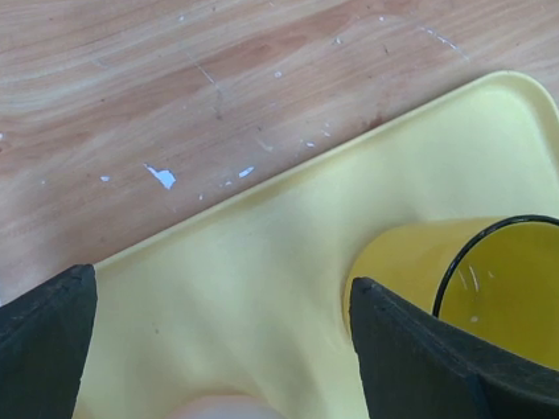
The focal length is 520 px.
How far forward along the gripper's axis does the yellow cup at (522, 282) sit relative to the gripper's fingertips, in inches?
2.2 in.

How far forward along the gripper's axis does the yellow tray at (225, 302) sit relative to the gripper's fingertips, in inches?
2.1 in.

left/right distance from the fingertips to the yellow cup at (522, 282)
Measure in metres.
Right: 0.142 m.

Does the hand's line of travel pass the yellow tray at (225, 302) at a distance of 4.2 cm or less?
No.

